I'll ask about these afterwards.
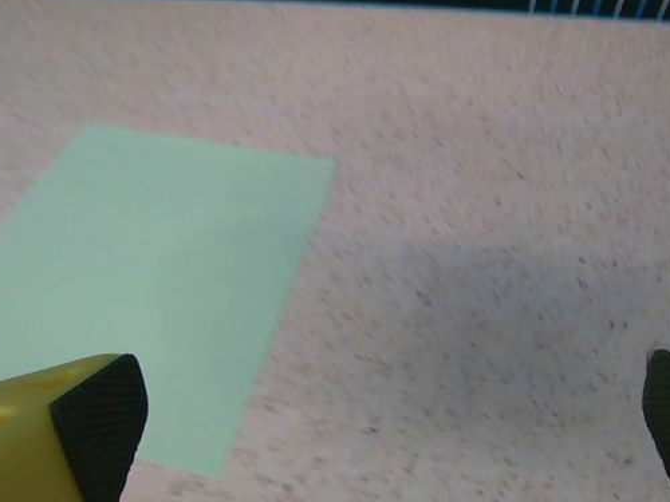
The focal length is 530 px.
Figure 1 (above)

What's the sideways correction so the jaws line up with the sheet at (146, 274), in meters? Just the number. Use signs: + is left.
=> 0.138
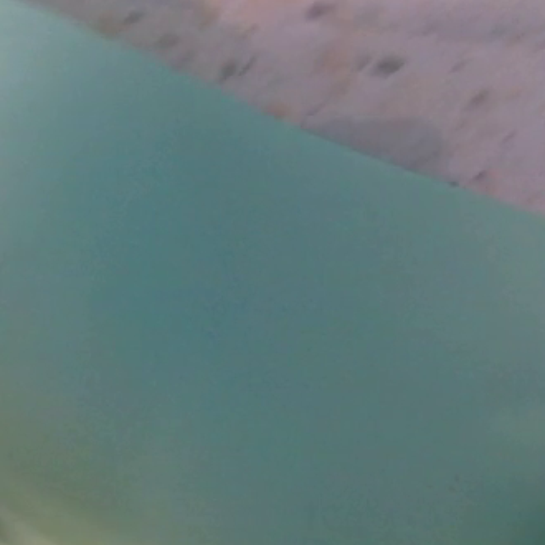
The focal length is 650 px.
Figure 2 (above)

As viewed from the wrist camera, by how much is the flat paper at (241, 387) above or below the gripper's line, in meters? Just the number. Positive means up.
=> 0.018
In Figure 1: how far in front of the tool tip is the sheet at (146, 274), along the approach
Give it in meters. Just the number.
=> 0.172
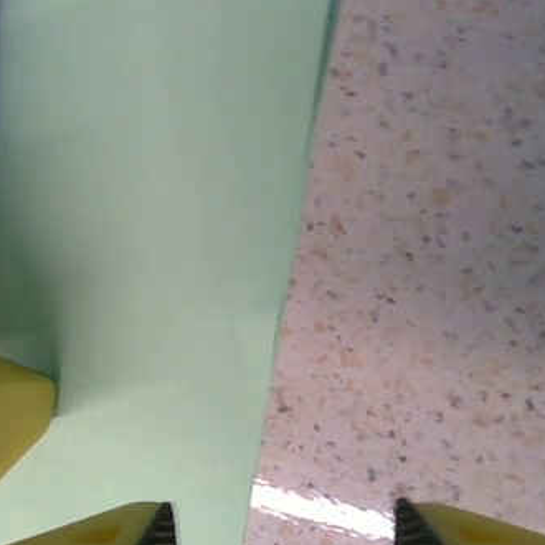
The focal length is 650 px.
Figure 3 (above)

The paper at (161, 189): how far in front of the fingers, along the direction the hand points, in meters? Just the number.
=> 0.094
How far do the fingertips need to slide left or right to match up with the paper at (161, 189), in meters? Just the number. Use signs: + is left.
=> 0.032
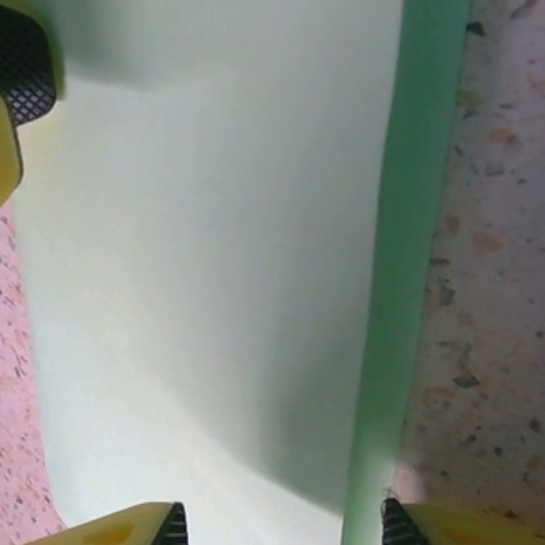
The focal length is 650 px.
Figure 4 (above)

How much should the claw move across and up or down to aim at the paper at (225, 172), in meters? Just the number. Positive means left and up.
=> (0.009, 0.045)
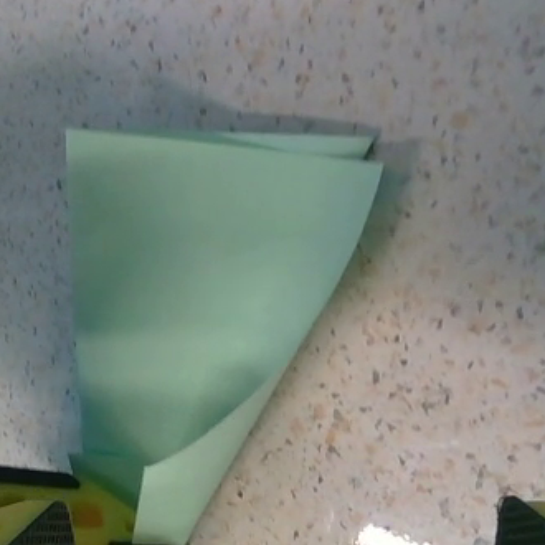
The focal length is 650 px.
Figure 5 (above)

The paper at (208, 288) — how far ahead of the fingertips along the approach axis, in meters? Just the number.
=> 0.104
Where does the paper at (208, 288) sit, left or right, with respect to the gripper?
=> left
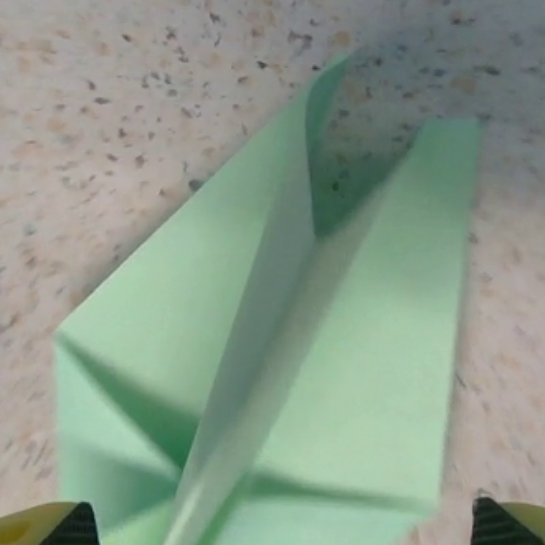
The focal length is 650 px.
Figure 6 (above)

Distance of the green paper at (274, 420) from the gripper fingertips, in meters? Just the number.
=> 0.072
